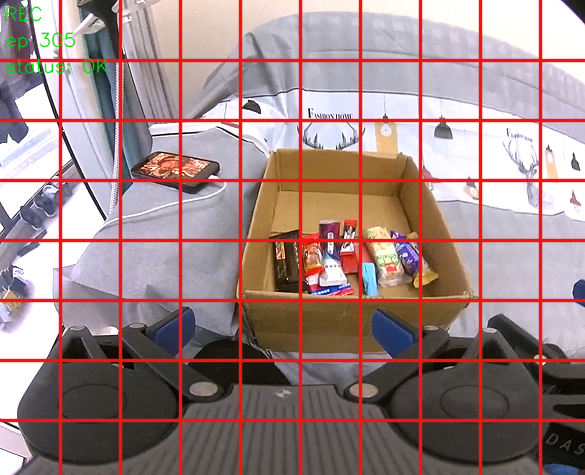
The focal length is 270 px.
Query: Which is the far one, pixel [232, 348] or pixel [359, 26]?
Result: Pixel [359, 26]
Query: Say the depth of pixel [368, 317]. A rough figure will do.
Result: Around 296 mm
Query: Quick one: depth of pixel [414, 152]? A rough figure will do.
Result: Around 637 mm
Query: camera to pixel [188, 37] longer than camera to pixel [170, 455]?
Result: Yes
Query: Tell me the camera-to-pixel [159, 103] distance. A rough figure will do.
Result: Around 862 mm
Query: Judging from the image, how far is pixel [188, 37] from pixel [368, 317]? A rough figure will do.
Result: Around 1075 mm
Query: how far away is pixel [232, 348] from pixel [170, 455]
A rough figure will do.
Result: Around 336 mm
